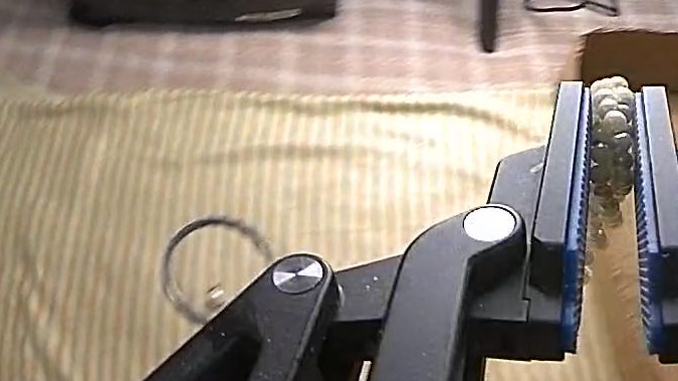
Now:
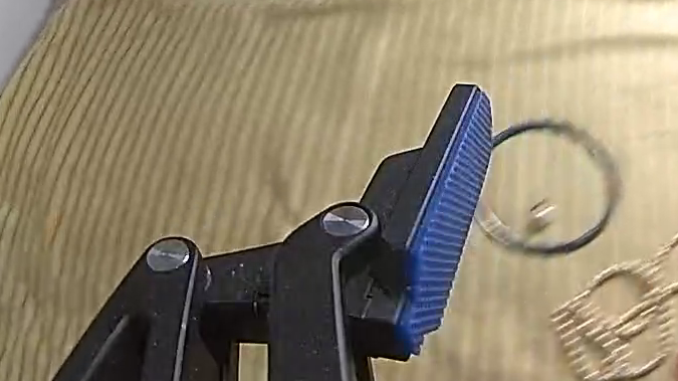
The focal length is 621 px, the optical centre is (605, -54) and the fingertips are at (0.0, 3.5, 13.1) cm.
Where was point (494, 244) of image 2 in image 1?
[181, 315]
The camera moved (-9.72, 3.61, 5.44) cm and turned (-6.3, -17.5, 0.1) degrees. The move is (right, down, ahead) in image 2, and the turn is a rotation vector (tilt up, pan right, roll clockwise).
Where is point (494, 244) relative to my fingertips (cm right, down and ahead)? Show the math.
Same point in image 1: (181, 315)
Lens distortion: too large to triangulate
Depth by eye ≈ 26.3 cm
Right of the camera ≈ -5.2 cm
Down from the camera ≈ 13.9 cm
From the fingertips = (right, down, depth) − fingertips = (-5.2, 13.9, 26.3) − (0.0, 3.5, 13.1) = (-5.2, 10.4, 13.2) cm
Between the fingers? no
